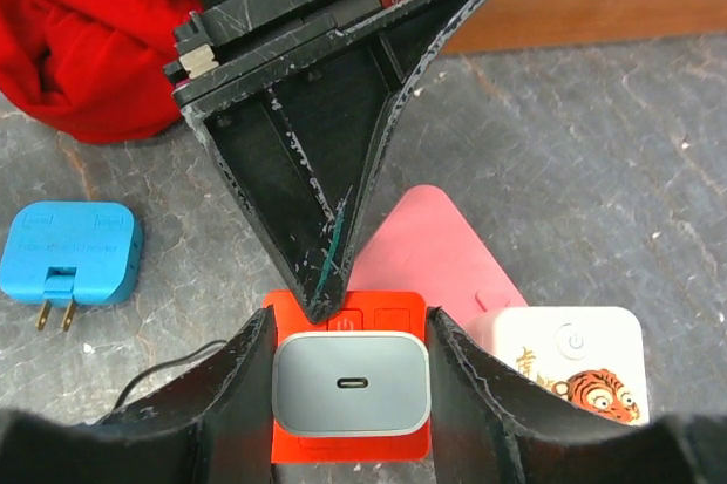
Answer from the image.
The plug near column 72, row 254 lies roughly 191 millimeters from the fingertips.
